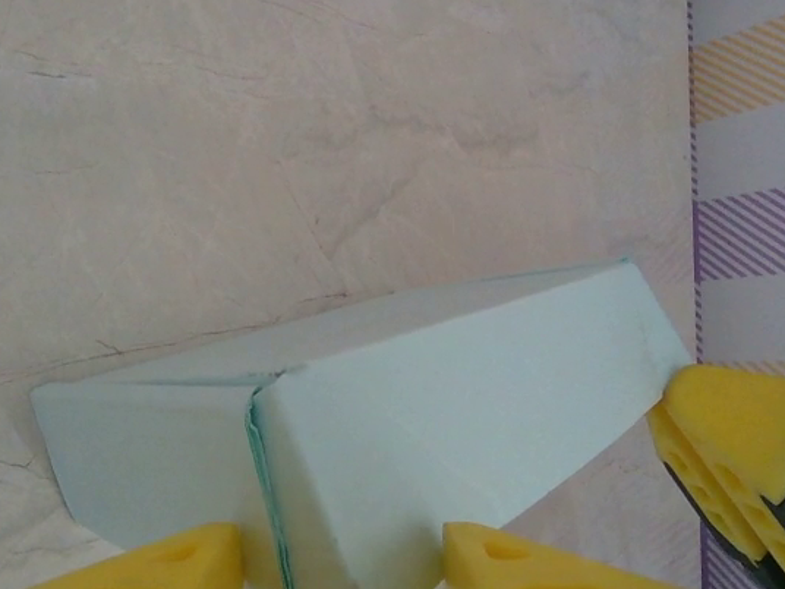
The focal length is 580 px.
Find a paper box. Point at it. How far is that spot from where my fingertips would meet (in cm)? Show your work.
Where the fingertips would meet: pixel (337, 553), depth ≈ 9.3 cm
Paper box: pixel (346, 430), depth ≈ 9.0 cm
Forward = object depth - fingertip depth = 9.0 - 9.3 = -0.3 cm
Right of the fingertips ≈ 0.1 cm
Down from the fingertips ≈ -2.0 cm
Distance = sqrt(forward^2 + right^2 + down^2) = sqrt((-0.3)^2 + 0.1^2 + (-2.0)^2) = 2.0 cm
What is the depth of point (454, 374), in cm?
11.2
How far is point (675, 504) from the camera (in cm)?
50.6
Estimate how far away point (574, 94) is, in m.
0.390
